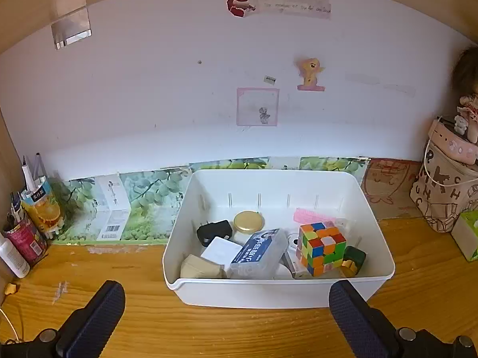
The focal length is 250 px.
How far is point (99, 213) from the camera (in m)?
0.526
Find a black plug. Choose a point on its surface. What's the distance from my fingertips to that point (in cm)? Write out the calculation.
Where the fingertips would meet: pixel (223, 276), depth ≈ 13.1 cm
Black plug: pixel (214, 231), depth ≈ 42.3 cm
Ahead = object depth − fingertip depth = 42.3 − 13.1 = 29.2 cm
Right of the fingertips ≈ -1.6 cm
Down from the fingertips ≈ -0.2 cm
Total distance = √(ahead² + right² + down²) = √(29.2² + (-1.6)² + (-0.2)²) = 29.2 cm
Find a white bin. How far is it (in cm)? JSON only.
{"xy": [280, 296], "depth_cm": 29.8}
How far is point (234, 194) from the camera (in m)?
0.488
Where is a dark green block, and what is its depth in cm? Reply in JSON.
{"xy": [354, 259], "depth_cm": 33.7}
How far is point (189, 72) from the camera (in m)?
0.346
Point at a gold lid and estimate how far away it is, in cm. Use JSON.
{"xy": [249, 221], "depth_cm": 45.1}
